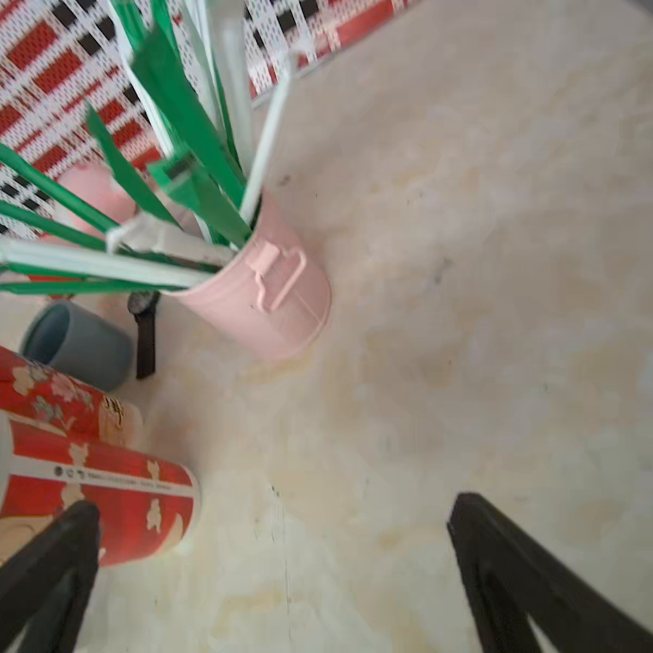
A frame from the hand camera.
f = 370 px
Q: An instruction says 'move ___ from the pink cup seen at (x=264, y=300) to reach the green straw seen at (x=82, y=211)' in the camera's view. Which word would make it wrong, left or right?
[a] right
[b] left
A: [a] right
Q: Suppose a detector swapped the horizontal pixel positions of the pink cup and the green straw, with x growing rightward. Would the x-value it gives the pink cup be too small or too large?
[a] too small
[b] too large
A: [a] too small
